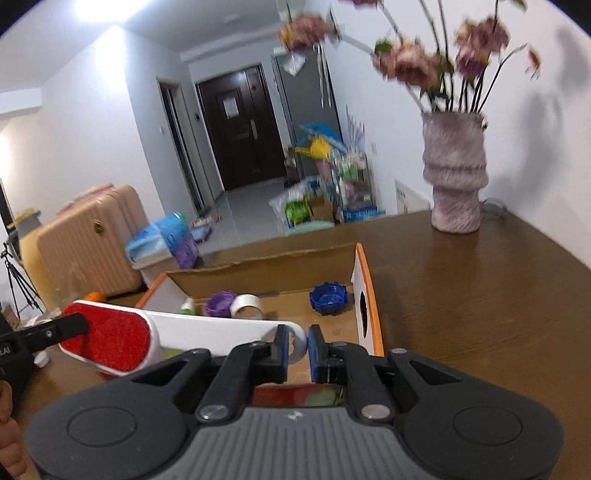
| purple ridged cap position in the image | (x=220, y=303) |
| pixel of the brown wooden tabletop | (x=480, y=295) |
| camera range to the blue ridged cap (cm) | 37.2 |
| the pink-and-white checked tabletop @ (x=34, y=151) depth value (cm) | Not in view |
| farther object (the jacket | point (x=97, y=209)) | No jacket in view |
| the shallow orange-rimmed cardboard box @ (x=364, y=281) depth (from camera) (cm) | 31.3 |
